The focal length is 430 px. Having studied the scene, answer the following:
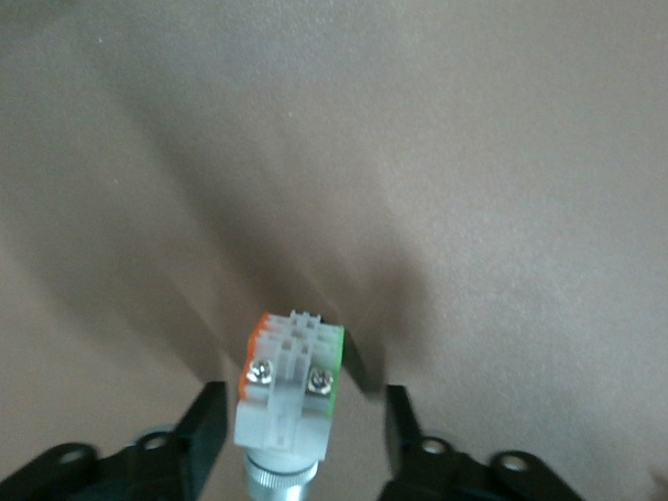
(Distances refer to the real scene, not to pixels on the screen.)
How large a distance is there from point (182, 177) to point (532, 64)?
0.395 ft

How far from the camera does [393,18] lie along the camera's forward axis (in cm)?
13.4

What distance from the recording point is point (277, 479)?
0.14m

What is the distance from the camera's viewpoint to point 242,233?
0.499 feet

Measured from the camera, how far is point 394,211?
5.79 inches

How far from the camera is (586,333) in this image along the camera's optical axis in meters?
0.15

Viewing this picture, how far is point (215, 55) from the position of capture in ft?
0.46

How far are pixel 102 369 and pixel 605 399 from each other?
0.20 m

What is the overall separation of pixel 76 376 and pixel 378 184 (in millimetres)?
142

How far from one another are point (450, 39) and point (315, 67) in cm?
4.3

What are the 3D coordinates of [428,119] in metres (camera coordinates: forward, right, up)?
(0.140, 0.031, 0.043)

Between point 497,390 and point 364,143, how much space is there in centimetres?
10.4

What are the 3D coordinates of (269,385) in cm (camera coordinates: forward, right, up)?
(12.4, -1.9, -4.0)

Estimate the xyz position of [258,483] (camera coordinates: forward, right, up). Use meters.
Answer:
(0.139, -0.025, -0.078)

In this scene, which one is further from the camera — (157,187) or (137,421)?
(137,421)

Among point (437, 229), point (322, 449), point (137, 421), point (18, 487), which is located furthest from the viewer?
point (137, 421)

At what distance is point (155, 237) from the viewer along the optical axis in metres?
0.15

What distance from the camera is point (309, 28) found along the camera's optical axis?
13.6cm

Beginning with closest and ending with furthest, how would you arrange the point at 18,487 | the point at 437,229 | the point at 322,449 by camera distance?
the point at 18,487
the point at 322,449
the point at 437,229

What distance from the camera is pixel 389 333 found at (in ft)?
0.52

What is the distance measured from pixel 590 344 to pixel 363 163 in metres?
0.10

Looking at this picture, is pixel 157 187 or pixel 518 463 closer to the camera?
pixel 518 463

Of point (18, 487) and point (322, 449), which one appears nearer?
point (18, 487)
